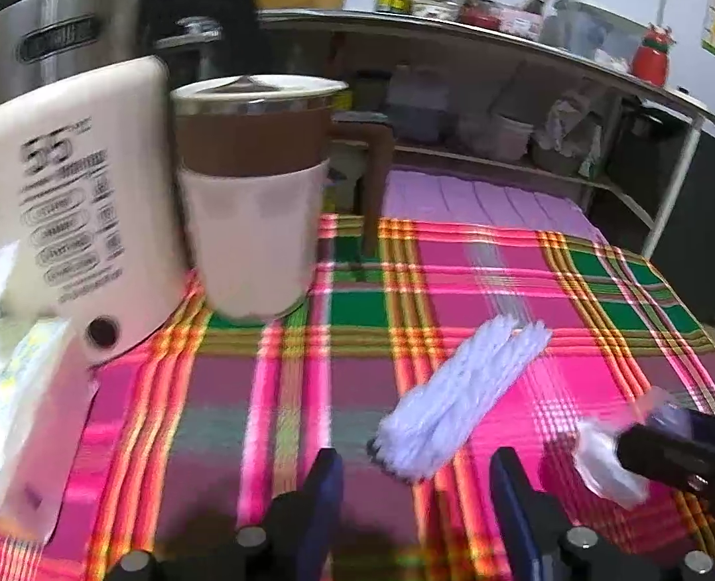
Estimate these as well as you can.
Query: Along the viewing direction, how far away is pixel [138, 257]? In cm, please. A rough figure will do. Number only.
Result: 20
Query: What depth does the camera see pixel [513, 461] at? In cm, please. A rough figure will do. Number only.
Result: 10
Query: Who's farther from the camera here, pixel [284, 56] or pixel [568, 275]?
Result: pixel [284, 56]
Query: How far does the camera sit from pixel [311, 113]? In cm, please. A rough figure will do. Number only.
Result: 19
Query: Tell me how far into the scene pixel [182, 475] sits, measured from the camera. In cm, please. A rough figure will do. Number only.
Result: 16
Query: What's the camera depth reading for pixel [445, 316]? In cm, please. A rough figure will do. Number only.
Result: 26
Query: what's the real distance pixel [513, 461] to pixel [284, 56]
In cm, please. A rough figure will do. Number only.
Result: 109
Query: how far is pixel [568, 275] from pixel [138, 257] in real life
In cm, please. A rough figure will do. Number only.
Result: 32
